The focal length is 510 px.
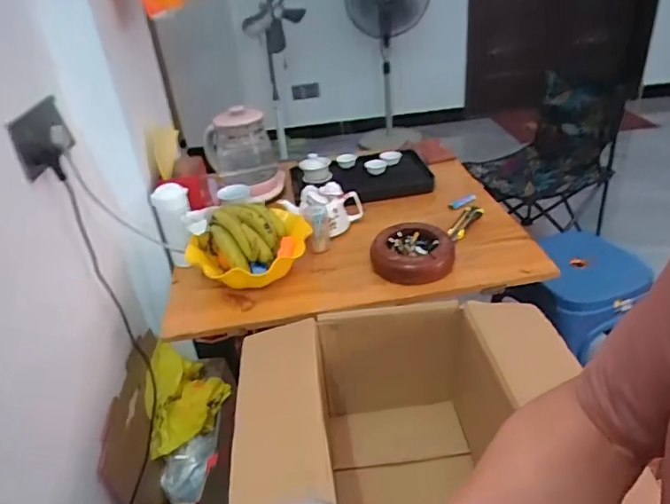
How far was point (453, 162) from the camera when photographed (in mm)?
1546

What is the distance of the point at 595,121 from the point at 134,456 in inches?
74.64

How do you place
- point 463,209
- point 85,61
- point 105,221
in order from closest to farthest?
point 85,61, point 105,221, point 463,209

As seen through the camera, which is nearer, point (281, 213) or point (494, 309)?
point (494, 309)

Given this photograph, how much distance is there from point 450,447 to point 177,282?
2.118 feet

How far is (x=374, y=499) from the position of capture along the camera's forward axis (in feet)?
3.033

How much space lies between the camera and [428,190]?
1406 mm

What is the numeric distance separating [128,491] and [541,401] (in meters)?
0.812

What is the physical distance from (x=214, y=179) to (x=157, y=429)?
1.937 ft

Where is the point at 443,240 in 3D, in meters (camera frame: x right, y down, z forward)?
(0.224, -0.025, 1.060)

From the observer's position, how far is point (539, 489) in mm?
364

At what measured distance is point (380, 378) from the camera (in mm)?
995

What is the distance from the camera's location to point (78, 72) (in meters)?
0.796

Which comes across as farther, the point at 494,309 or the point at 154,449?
the point at 154,449

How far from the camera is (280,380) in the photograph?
92.9 cm

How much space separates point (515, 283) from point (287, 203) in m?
0.513

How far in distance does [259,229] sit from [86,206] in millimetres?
314

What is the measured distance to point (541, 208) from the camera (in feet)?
6.839

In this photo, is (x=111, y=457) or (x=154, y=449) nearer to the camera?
(x=111, y=457)

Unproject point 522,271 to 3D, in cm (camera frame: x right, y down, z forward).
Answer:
(38.1, 4.0, 104.6)

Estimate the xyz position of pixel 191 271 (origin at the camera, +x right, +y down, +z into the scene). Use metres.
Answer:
(-0.291, 0.039, 1.048)

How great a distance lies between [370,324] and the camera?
0.921 meters

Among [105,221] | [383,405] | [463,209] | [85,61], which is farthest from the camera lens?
[463,209]
